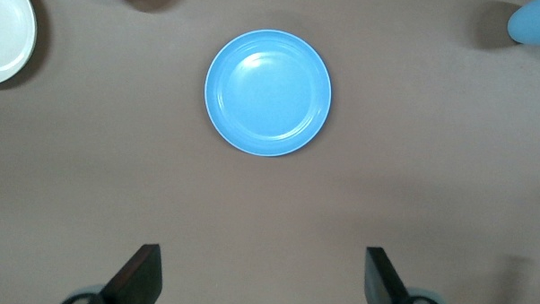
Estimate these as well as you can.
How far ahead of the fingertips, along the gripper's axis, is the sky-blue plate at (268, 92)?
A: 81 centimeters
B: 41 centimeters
B
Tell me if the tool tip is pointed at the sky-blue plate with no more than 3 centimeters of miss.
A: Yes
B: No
B
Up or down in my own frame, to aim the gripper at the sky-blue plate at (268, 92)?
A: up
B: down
A
